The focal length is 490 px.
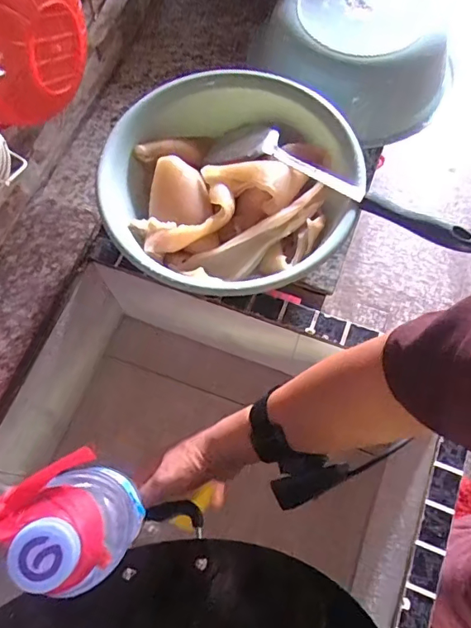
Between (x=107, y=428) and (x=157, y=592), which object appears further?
(x=107, y=428)

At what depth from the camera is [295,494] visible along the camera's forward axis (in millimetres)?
460

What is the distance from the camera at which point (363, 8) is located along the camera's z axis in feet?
2.26

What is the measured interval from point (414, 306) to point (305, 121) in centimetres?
90.6

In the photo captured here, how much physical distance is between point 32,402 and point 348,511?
1.448 ft

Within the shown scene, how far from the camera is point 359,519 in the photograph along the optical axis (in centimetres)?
63.3

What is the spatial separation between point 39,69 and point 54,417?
1.479 feet

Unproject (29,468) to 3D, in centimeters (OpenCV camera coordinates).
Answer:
(-27.9, 20.9, 66.7)

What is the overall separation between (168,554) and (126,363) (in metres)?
0.33

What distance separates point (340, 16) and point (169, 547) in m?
0.74

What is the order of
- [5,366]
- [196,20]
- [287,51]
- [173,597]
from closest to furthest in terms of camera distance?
[173,597]
[5,366]
[287,51]
[196,20]

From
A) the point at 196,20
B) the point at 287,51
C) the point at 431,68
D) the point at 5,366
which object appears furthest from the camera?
the point at 196,20

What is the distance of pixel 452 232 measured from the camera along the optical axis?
498 millimetres

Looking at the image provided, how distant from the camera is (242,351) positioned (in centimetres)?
75.9

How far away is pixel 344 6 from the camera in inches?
27.43

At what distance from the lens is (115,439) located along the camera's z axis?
0.77 metres

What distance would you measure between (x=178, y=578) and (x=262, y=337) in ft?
0.99

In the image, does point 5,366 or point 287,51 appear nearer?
point 5,366

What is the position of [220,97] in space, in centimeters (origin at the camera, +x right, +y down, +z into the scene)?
(-2.1, -29.4, 66.7)

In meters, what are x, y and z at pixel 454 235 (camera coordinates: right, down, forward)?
(0.221, -0.079, 0.498)

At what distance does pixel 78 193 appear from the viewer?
2.248 ft

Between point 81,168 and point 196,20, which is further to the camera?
point 196,20

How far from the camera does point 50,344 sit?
2.163 feet
